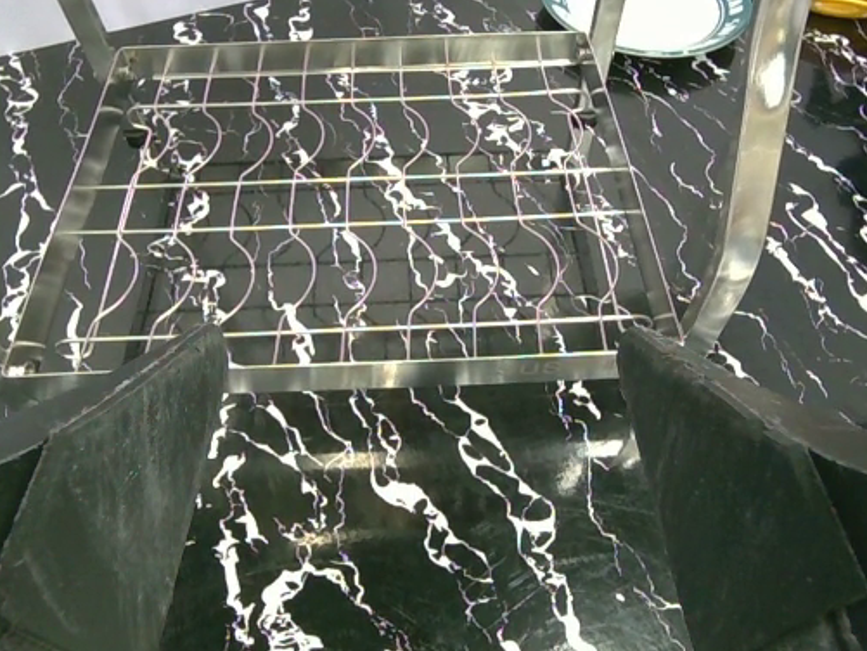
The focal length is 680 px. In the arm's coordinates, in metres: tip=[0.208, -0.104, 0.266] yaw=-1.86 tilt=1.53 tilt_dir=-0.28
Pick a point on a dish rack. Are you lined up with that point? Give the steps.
Dish rack: at (405, 210)
Spot straight below the gripper: (439, 597)
Gap right in the picture ≈ -0.028 m
Gap up in the picture ≈ 0.269 m
Picture right, in the arm's axes = (cos(yaw), sin(yaw)) = (cos(-1.86), sin(-1.86)) = (-0.285, -0.958)
Picture up, in the arm's axes = (-sin(yaw), cos(yaw)) = (0.958, -0.285)
Move = gap right · picture right + gap up · picture up = -0.028 · (-0.285, -0.958) + 0.269 · (0.958, -0.285) = (0.266, -0.050) m
Target = tip + move = (0.208, -0.104) + (0.266, -0.050) = (0.474, -0.154) m
Length of the move = √(0.266² + (-0.050)²) = 0.271 m
Lined up (within 0.02 m)? 0.271 ≥ 0.02, so no
